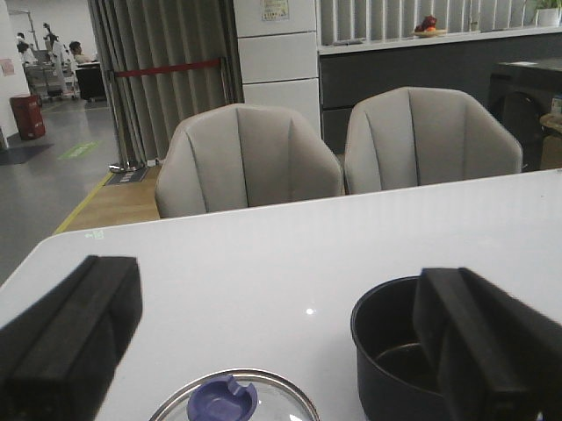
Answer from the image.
Question: Estimate the distance from the camera to the point at (501, 287). Use inches. Answer in JSON.
Answer: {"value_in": 23.4}

Question: So how far away from us is the point at (233, 231) in this picture? Use inches. Answer in JSON.
Answer: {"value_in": 32.7}

Question: Assess if the point at (490, 366) is at a larger distance from the camera than the point at (178, 310). Answer in JSON.
Answer: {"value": false}

Question: In this picture, how far from the camera is the point at (216, 361)? Use inches. Answer in JSON.
Answer: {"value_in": 19.7}

Question: How far off is the point at (167, 167) from whoever took this picture? Use inches. Answer in JSON.
Answer: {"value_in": 43.3}

Question: camera to the point at (205, 122) distance pls
Use inches. Answer in JSON.
Answer: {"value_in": 46.3}

